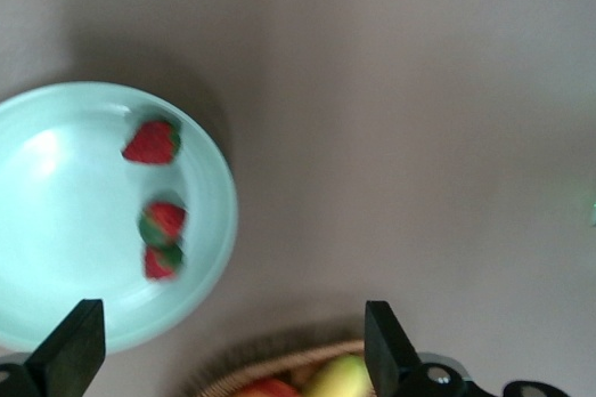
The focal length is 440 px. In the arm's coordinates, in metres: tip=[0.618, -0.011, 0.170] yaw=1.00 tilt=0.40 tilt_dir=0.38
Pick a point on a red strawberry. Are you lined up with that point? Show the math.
Red strawberry: at (155, 143)
Going straight down, the gripper lands at: (171, 158)
Error right in the picture ≈ -0.012 m
Error up in the picture ≈ 0.021 m
Picture right, in the arm's axes = (cos(yaw), sin(yaw)) = (cos(1.00), sin(1.00)) = (0.540, 0.841)
Picture up, in the arm's axes = (-sin(yaw), cos(yaw)) = (-0.841, 0.540)
Move = error right · picture right + error up · picture up = -0.012 · (0.540, 0.841) + 0.021 · (-0.841, 0.540) = (-0.024, 0.001) m
Goal = tip + move = (0.618, -0.011) + (-0.024, 0.001) = (0.594, -0.010) m
Length of the move = √((-0.024)² + 0.001²) = 0.024 m
Lined up (within 0.02 m)? 0.024 ≥ 0.02, so no
